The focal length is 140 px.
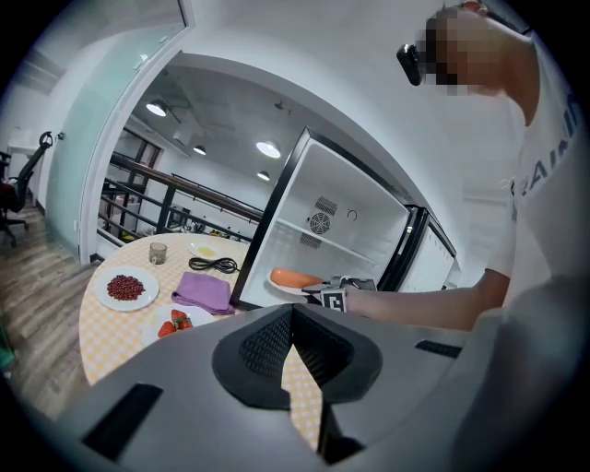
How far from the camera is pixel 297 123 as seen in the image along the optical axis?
224.2cm

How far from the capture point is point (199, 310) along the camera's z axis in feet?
0.793

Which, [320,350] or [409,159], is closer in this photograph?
[320,350]

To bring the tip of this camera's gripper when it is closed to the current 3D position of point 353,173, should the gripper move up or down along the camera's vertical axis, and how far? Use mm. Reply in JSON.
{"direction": "up", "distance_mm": 204}

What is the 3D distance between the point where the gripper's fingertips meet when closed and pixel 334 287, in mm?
194

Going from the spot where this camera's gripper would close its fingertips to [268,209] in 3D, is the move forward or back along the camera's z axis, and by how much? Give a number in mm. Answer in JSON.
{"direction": "forward", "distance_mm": 160}

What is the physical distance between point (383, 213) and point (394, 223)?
0.055 metres

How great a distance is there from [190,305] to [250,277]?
0.478ft

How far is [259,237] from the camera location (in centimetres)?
27.7

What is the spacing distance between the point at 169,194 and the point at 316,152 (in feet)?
3.640

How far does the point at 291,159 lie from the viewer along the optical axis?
258mm

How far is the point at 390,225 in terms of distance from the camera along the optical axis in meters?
0.390

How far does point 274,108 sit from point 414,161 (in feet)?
7.952

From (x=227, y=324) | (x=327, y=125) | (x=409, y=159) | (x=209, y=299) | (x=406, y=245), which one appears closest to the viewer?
(x=227, y=324)

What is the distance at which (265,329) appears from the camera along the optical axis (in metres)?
0.071

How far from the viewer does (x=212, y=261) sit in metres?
0.457

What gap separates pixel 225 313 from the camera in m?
0.273

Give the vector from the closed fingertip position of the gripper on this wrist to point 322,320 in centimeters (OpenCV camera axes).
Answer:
(1.0, -0.2, -3.2)

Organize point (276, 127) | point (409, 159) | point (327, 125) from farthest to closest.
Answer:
point (276, 127)
point (327, 125)
point (409, 159)

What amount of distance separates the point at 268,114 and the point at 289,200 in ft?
9.476

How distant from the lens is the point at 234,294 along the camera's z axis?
0.956ft

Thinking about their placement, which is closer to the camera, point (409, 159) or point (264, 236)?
point (264, 236)

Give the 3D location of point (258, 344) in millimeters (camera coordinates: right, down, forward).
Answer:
(-19, 60, 65)

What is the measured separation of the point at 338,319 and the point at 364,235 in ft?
1.594

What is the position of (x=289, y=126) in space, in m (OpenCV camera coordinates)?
(-0.087, -2.247, 2.402)

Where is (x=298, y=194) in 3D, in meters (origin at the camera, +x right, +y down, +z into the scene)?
(0.017, -0.146, 0.460)
